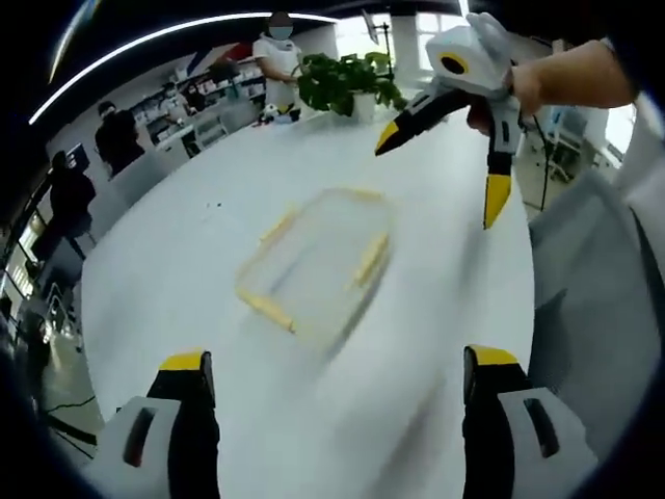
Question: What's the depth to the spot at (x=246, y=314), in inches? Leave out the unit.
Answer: 9.7

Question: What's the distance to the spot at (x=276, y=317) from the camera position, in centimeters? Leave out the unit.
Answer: 16.4

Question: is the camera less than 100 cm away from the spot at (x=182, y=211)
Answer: yes

